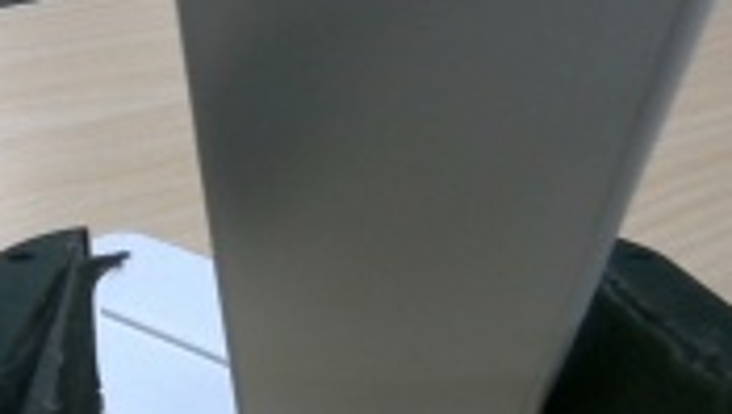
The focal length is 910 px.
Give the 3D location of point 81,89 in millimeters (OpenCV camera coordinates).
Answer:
(-126, -52, 388)

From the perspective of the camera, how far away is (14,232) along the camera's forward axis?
0.308 metres

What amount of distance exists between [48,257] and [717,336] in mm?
63

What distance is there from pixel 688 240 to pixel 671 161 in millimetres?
55

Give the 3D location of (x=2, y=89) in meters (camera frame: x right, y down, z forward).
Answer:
(-0.160, -0.051, 0.380)

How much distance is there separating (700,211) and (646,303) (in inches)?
11.92

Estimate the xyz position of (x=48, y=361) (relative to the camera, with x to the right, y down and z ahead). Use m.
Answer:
(-0.029, 0.014, 0.079)

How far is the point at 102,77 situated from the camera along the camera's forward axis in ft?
1.309

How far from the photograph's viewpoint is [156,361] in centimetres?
25.8

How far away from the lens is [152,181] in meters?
0.341

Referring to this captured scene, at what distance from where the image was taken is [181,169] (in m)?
0.350

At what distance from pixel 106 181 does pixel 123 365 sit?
10.4 cm

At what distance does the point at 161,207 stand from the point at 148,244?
0.096 ft

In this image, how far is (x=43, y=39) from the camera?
0.421 meters

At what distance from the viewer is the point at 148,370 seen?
0.837ft

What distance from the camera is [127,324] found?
26.9 centimetres

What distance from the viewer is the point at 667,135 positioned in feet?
1.367
